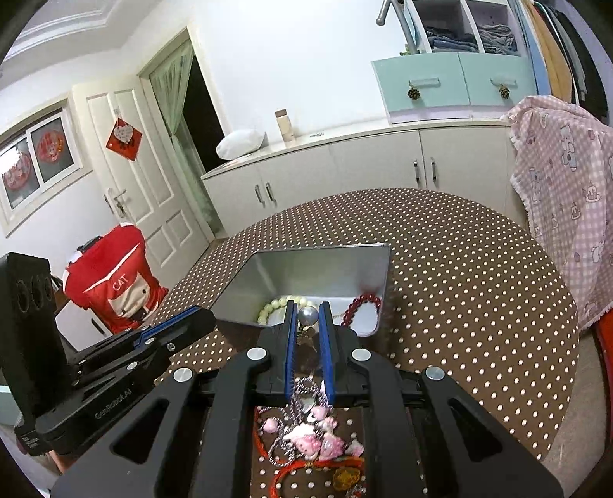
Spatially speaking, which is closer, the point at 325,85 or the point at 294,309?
the point at 294,309

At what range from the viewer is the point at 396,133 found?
2.576 feet

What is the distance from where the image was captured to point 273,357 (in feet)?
0.259

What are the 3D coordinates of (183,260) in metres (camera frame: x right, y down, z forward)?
(-1.125, 0.105, 1.991)

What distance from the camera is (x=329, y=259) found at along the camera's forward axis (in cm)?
22.0

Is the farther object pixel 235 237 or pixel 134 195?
pixel 134 195

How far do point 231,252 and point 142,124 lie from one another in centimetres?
205.2

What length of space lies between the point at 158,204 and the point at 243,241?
179.2 cm

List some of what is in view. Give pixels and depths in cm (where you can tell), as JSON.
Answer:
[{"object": "metal box", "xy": [307, 268], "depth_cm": 23.7}, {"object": "dotted worktop", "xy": [461, 276], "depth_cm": 21.2}, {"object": "red bead bracelet", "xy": [363, 302]}, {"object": "silver pearl earring", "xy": [308, 315], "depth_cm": 11.8}]

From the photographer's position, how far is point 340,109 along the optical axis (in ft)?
3.938

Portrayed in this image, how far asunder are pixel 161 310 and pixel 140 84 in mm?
2397

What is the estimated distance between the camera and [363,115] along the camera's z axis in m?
1.174

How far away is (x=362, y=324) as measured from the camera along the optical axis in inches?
8.23

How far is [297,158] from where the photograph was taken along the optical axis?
0.996 metres

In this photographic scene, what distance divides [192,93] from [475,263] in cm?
251.8

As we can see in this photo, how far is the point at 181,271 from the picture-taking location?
6.377ft

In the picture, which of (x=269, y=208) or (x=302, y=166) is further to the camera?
(x=269, y=208)

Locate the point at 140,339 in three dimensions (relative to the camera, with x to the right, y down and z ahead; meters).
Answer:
(-0.107, 0.058, 0.119)
